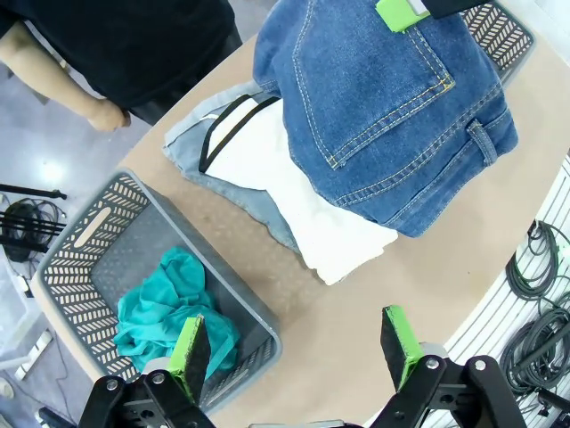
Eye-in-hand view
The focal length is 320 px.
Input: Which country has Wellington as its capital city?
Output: New Zealand
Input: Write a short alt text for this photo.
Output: Robot grippers with green tips reach over a table holding denim, other clothes and a basket with a teal cloth inside.
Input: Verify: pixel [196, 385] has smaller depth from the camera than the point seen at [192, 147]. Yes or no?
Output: Yes.
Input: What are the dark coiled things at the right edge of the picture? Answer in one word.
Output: Cables
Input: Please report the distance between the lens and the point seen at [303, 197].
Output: 16.6 inches.
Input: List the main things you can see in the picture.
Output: Blue denim, a white garment with dark trim, a lighter blue garment, a teal cloth, grey baskets, black and green grippers, a table, coiled cables and part of a person.
